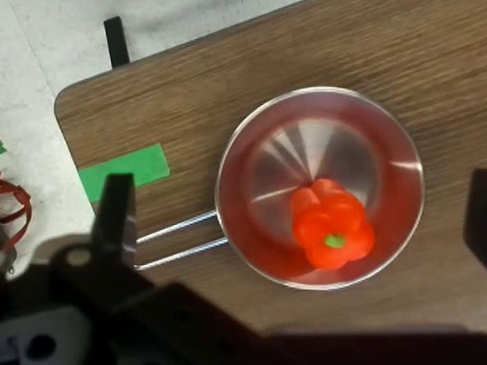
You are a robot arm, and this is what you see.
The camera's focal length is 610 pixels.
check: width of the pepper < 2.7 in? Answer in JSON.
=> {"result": true}
